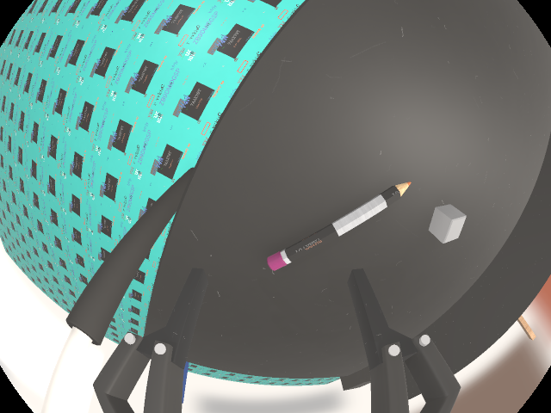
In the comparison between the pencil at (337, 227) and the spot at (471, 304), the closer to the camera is the pencil at (337, 227).
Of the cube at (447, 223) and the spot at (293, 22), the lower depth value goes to the spot at (293, 22).
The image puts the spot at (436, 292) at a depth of 20.8 cm.
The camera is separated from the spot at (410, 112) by 9.7 cm.
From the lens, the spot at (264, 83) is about 8.8 cm away.
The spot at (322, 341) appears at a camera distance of 21.9 cm.
